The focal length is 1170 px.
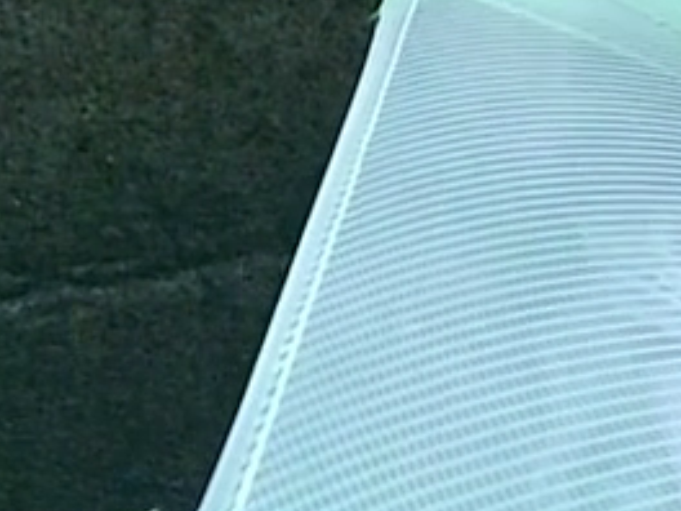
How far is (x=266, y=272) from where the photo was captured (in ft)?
0.830

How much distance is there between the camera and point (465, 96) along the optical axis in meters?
0.212

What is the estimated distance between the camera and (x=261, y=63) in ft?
0.817

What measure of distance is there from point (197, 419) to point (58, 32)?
87mm

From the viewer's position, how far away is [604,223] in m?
0.212

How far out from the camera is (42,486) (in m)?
0.250

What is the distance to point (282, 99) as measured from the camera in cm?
25.0

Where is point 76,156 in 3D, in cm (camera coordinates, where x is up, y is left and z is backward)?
(2.1, 5.6, -24.7)

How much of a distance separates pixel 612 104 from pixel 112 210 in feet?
0.337

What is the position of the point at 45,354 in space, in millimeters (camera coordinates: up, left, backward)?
(-21, 64, -249)

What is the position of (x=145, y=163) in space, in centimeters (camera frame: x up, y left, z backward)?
(1.9, 4.1, -24.9)

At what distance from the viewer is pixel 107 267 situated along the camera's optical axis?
249 mm

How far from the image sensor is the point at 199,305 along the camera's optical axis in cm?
25.2

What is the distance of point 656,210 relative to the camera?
0.218 meters
